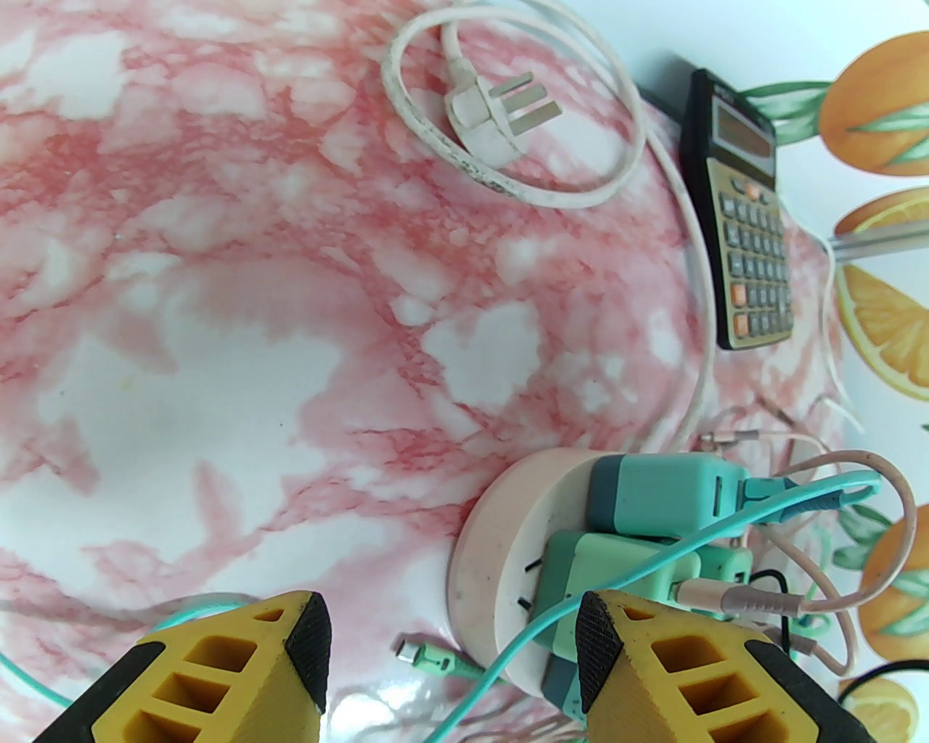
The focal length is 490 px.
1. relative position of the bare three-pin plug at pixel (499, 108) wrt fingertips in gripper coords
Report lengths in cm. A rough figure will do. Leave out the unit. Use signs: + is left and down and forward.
-3, -10, 12
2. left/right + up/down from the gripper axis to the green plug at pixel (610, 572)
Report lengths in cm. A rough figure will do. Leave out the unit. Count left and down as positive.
-5, 3
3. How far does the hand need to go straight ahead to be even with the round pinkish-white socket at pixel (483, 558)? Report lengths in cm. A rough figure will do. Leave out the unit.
5
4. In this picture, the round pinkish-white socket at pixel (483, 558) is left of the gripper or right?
right
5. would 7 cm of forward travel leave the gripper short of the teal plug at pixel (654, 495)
nope
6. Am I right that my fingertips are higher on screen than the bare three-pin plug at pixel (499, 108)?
nope
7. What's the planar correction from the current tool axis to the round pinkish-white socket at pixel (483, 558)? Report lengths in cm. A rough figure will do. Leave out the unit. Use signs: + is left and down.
-2, 4
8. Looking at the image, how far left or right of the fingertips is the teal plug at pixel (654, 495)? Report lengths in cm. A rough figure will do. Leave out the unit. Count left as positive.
-7
